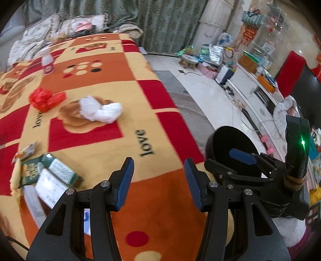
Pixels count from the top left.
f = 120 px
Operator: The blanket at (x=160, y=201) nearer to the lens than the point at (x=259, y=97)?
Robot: Yep
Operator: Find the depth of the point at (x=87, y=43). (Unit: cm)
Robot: 50.6 centimeters
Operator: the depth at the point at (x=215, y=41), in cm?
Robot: 159.3 centimeters
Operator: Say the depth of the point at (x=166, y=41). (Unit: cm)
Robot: 173.6 centimeters
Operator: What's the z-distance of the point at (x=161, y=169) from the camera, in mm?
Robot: 200 millimeters
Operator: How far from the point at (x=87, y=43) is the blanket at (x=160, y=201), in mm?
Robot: 835 millimeters
